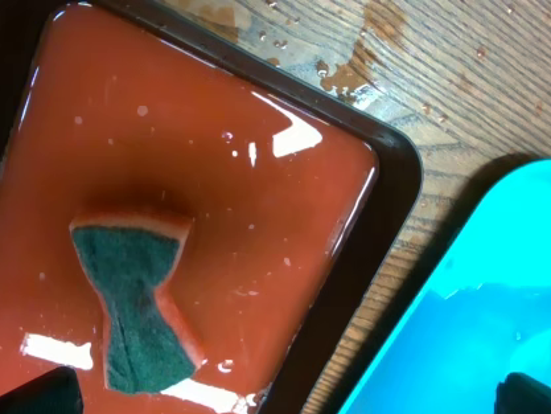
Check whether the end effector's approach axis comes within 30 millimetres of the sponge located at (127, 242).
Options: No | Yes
No
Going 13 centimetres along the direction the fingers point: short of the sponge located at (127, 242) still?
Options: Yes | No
No
